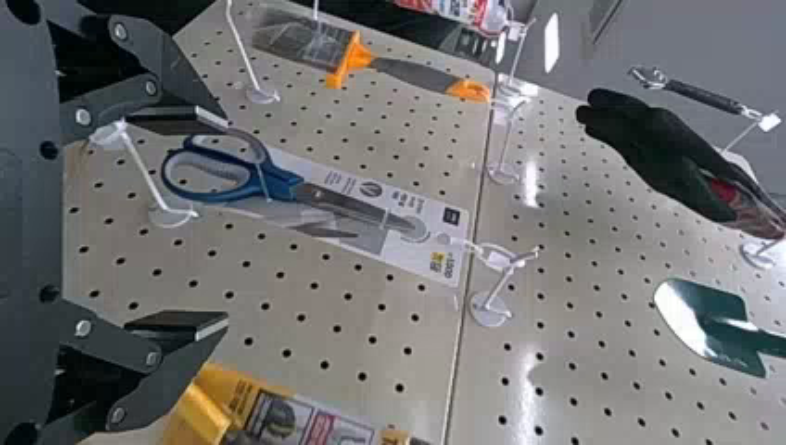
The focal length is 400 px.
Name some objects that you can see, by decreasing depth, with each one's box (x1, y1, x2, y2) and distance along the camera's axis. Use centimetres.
1. white pegboard hook: [740, 237, 786, 271]; 46.1 cm
2. white pegboard hook: [486, 96, 530, 185]; 45.6 cm
3. white pegboard hook: [224, 0, 280, 104]; 44.3 cm
4. orange-handled putty knife: [252, 19, 491, 102]; 36.9 cm
5. black glove: [577, 89, 786, 237]; 35.0 cm
6. white pegboard hook: [436, 234, 539, 328]; 34.5 cm
7. white pegboard hook: [89, 121, 198, 228]; 27.2 cm
8. blue-handled scissors: [161, 128, 415, 232]; 26.6 cm

